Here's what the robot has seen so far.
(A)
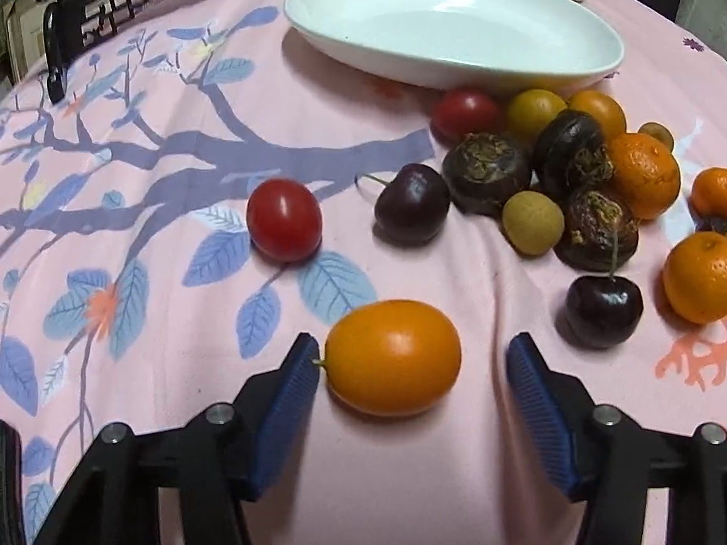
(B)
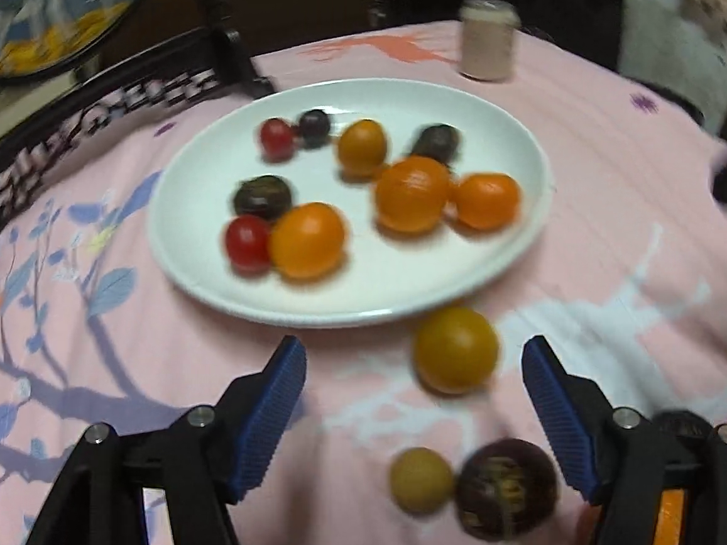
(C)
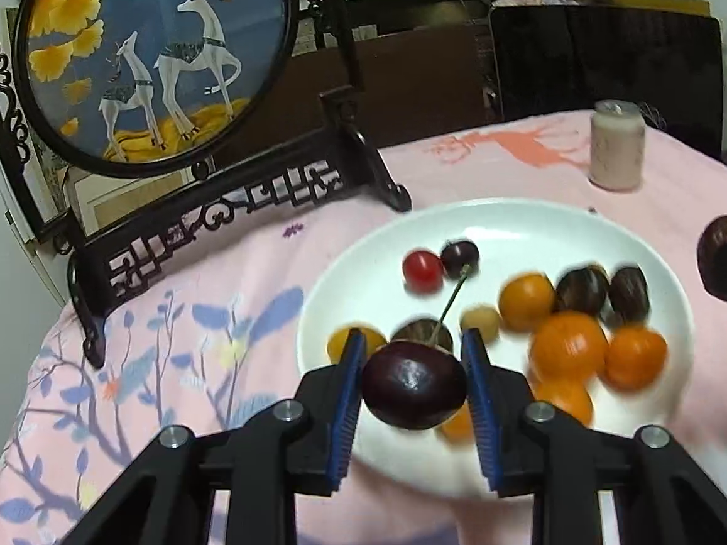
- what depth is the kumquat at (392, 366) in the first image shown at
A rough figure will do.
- about 4 in
